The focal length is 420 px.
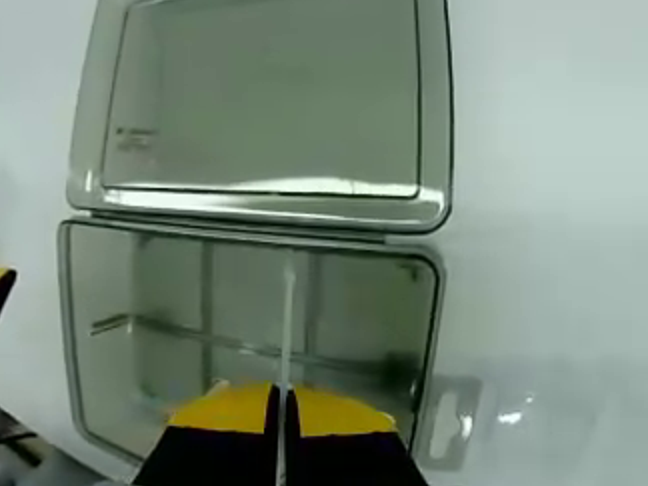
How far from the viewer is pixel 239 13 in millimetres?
154

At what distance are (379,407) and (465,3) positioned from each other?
0.175 meters

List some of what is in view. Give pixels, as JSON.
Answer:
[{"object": "divider", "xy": [285, 329]}]

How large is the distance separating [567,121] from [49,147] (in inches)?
11.36

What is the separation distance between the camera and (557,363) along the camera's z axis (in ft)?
0.499

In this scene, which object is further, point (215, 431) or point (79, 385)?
point (79, 385)

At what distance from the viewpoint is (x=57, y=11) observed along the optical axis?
22.0 centimetres

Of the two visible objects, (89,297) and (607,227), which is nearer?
(607,227)

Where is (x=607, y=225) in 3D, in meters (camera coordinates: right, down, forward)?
(0.113, -0.004, 0.141)

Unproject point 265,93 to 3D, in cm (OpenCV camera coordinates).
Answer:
(-2.2, -5.7, 15.3)

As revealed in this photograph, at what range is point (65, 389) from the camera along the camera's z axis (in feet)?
0.812

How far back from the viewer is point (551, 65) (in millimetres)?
140

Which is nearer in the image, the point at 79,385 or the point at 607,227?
the point at 607,227

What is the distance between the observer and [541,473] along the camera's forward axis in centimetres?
15.7

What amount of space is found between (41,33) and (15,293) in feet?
0.647

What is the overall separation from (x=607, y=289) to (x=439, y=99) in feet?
0.339

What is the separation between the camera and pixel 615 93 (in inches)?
5.23

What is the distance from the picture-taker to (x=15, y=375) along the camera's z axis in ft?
0.895
